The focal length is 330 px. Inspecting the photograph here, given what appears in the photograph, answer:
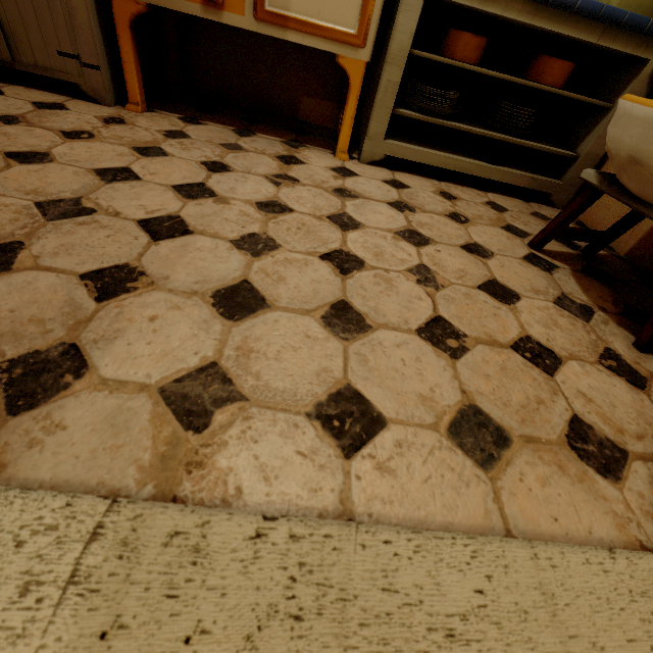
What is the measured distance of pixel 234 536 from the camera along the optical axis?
447 mm

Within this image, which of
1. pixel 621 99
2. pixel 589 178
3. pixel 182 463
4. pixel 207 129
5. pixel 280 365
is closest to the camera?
pixel 182 463

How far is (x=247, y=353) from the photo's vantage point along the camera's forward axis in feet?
2.34

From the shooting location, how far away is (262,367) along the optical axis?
69 cm

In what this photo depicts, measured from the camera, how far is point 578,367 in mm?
909

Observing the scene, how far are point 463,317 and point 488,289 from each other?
23 cm

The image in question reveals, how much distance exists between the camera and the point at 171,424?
1.87 ft

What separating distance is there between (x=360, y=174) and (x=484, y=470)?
151 cm

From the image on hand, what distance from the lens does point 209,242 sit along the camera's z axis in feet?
3.23

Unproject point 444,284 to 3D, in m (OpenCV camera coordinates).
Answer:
(0.39, -0.14, 1.08)

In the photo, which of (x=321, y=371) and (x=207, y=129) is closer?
(x=321, y=371)

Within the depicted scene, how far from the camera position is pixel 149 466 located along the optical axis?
51 centimetres

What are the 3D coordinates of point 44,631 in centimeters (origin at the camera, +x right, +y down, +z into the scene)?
(-30, 33, 35)

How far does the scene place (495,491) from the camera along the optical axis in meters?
0.60

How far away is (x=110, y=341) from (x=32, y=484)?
279 mm

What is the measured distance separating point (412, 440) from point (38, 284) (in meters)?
0.88

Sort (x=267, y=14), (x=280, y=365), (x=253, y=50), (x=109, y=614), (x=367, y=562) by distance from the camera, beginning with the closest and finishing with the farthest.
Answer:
(x=109, y=614), (x=367, y=562), (x=280, y=365), (x=267, y=14), (x=253, y=50)

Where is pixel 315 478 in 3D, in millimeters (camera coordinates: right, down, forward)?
(-18, 257, 553)

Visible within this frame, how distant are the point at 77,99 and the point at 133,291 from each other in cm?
158

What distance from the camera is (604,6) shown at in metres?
1.35

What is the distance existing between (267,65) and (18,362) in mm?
2237

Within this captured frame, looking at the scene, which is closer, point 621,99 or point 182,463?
point 182,463

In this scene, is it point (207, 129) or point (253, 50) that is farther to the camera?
point (253, 50)
